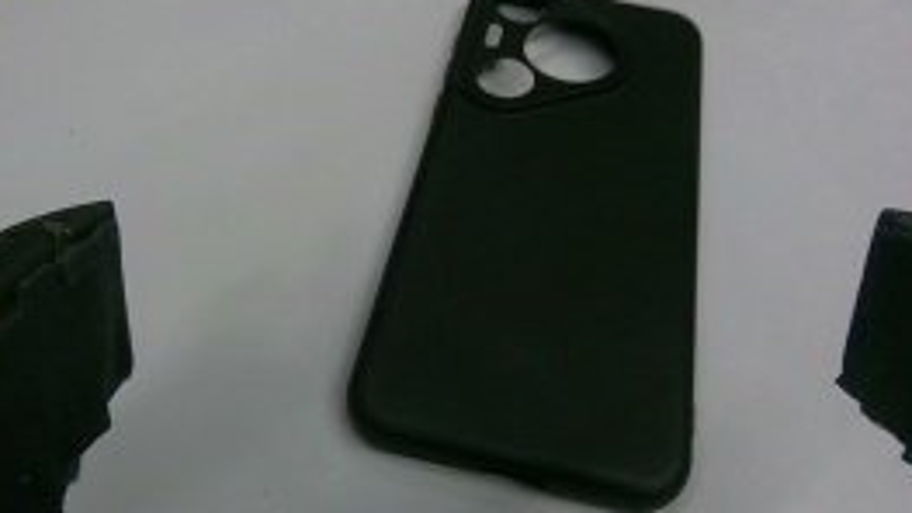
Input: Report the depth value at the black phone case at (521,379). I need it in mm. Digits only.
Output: 171
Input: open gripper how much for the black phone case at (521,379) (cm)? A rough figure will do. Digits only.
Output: 7
